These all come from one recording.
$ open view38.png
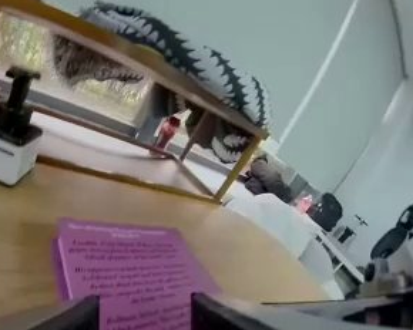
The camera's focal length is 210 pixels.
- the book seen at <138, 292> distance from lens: 14.8 cm
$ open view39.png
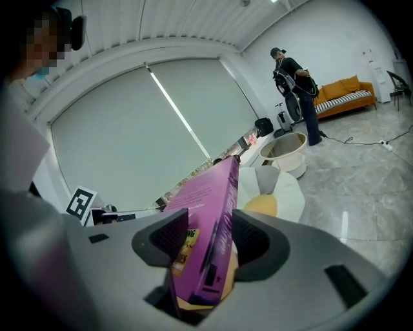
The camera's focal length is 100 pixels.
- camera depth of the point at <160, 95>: 107.6 cm
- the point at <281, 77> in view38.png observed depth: 117.4 cm
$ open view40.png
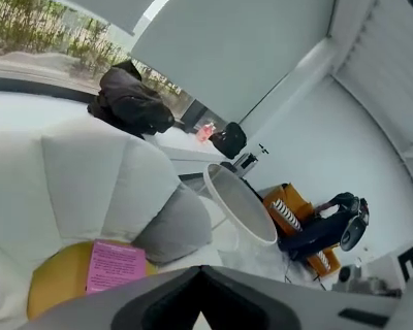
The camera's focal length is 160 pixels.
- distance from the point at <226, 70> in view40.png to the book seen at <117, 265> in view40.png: 128.2 cm
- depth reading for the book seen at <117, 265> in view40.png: 33.4 cm
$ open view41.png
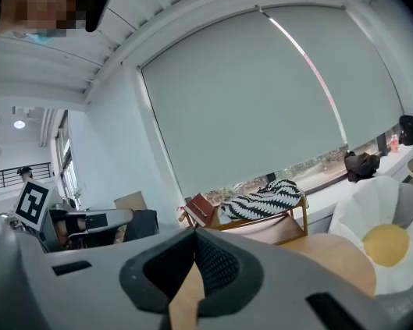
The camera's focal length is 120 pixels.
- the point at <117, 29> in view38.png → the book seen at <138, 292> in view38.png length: 37.5 cm
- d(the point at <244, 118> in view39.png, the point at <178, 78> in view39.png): 138.1 cm
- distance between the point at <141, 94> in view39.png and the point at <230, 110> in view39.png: 142.6 cm
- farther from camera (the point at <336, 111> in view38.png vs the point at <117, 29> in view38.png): the point at <336, 111> in view38.png
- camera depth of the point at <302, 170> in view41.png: 112.3 cm
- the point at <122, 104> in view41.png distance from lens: 112.6 cm
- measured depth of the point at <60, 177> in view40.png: 30.9 cm
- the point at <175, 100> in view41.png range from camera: 114.5 cm
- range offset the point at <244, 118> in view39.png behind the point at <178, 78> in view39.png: 57.8 cm
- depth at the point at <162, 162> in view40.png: 55.9 cm
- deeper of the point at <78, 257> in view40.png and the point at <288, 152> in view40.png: the point at <288, 152> in view40.png
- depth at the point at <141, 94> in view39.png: 95.9 cm
